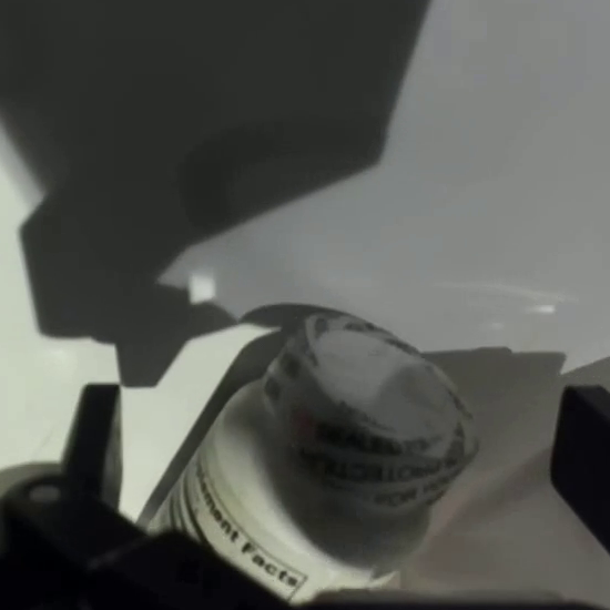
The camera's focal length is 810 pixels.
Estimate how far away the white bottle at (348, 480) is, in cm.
14.8
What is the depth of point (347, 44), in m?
0.140
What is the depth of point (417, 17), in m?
0.138
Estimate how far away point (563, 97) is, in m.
0.149
